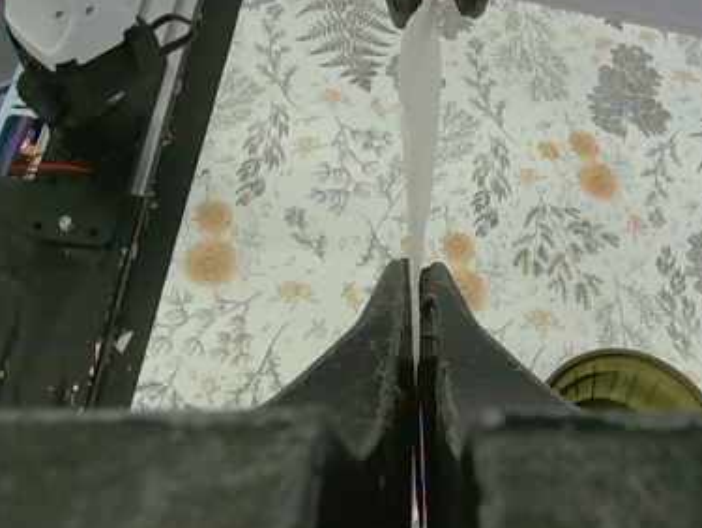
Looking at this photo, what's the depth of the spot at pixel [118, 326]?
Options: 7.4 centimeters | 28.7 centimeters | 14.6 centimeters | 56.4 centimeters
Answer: 56.4 centimeters
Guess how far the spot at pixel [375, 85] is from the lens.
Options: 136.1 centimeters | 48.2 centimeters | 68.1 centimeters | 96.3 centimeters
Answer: 68.1 centimeters
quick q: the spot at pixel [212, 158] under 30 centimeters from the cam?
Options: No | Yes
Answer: No
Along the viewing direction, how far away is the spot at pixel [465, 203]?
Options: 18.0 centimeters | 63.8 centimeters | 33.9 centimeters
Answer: 63.8 centimeters
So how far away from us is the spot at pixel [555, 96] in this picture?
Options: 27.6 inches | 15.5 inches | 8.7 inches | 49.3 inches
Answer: 27.6 inches
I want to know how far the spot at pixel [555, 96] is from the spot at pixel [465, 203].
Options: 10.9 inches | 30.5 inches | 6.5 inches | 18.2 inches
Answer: 6.5 inches
